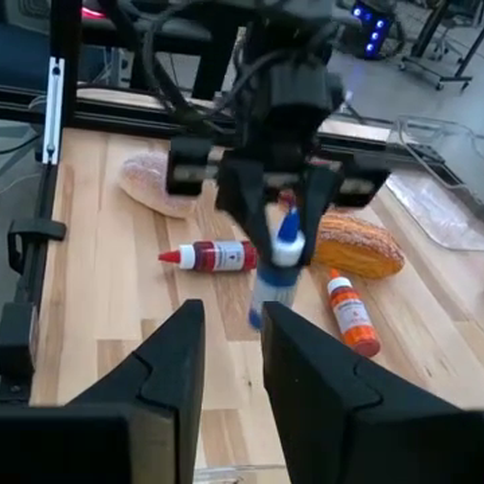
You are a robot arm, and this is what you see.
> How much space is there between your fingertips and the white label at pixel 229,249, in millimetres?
399 millimetres
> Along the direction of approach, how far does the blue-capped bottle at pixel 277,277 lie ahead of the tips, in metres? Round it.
0.19 metres
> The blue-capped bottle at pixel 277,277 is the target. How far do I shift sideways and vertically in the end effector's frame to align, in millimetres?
Right: 51 millimetres / down: 79 millimetres
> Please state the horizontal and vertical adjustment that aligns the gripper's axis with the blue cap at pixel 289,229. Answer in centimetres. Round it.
Right: 6 centimetres / down: 4 centimetres
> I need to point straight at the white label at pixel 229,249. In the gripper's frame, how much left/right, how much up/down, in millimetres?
Right: 31 millimetres / down: 128 millimetres
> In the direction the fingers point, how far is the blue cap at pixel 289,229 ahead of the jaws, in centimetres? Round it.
20 centimetres
